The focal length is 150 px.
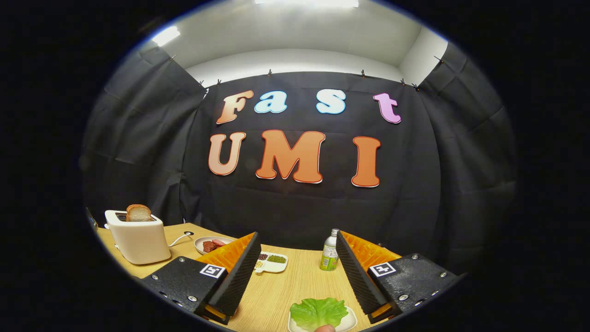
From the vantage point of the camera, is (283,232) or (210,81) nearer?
(283,232)

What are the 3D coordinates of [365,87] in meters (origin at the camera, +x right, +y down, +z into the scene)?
(0.482, -0.710, 0.871)

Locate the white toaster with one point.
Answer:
[138,240]

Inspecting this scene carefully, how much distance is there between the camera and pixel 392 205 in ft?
2.37

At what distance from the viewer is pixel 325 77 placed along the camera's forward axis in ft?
3.10

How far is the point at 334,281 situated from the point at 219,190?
911 mm

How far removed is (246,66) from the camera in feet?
3.88

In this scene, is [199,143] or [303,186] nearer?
[303,186]

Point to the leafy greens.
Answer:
[319,312]

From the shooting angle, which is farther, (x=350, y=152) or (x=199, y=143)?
(x=199, y=143)

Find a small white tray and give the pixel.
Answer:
(349,323)

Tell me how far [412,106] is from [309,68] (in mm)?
942

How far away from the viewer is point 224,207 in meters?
0.90

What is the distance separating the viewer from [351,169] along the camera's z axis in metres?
0.79

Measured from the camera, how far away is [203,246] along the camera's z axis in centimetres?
45.2

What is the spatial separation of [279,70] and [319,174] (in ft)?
3.86

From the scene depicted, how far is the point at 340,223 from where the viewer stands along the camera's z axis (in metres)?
0.76

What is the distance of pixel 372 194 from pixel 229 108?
1.25 m

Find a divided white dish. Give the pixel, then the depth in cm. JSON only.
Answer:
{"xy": [272, 263], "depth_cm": 45.3}

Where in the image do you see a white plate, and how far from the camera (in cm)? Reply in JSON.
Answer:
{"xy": [209, 244], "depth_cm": 47.2}

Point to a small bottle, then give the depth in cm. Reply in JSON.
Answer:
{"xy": [330, 251], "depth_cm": 43.7}

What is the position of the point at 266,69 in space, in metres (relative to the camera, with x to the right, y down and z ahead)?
(-0.328, -1.153, 1.124)

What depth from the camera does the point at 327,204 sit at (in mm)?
785
